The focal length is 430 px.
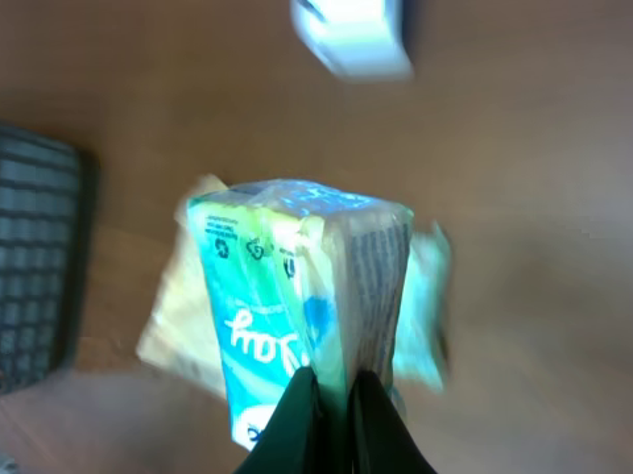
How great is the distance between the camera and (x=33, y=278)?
581 mm

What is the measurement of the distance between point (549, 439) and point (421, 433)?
4.06 inches

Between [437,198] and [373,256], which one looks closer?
[373,256]

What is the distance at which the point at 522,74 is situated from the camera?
339 mm

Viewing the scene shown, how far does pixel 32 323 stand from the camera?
0.592 meters

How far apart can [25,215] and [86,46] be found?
316 mm

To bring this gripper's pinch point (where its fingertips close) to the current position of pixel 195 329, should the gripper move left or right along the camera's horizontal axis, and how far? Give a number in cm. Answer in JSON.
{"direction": "left", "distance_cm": 14.2}

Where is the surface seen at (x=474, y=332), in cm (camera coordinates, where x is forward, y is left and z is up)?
(34.7, -13.2, -8.0)

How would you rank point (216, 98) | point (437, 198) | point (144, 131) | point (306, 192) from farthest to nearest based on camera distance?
point (144, 131) > point (216, 98) > point (437, 198) > point (306, 192)

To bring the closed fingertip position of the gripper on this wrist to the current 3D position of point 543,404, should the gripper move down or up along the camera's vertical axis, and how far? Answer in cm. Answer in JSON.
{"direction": "down", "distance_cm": 9.5}

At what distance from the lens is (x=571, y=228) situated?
0.312 meters

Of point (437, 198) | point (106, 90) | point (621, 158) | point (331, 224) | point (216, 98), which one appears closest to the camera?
point (331, 224)

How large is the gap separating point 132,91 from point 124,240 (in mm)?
215

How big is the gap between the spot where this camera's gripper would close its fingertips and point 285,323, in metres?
0.021

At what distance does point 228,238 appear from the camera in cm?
9.7

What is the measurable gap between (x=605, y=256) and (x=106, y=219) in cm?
62.2

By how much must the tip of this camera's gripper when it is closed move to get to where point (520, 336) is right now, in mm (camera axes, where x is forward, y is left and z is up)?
(232, -155, -45)

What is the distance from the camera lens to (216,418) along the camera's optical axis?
1.631 feet

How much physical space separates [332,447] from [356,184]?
1.143ft

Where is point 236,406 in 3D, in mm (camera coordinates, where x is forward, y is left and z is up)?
(113, 20, -44)

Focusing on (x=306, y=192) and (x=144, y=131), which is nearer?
(x=306, y=192)

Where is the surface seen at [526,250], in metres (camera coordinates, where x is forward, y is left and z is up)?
(0.329, -0.168, -0.011)

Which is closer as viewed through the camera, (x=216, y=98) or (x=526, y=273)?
(x=526, y=273)

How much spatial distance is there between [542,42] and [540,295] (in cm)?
20.5

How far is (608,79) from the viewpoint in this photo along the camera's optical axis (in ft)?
0.998

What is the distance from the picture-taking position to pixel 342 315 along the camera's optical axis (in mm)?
84

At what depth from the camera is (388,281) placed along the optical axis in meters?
0.097
